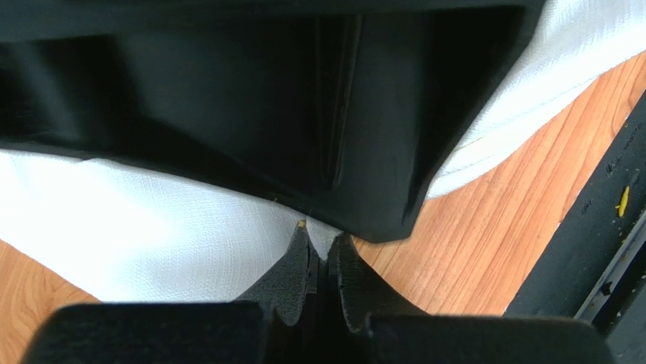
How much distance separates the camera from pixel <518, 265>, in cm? ~15 cm
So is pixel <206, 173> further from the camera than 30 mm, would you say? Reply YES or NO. YES
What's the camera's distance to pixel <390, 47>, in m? ~0.06 m
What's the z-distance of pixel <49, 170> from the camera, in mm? ~154 mm
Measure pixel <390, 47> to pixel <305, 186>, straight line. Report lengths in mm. ~35 mm
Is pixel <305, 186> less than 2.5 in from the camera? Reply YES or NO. NO
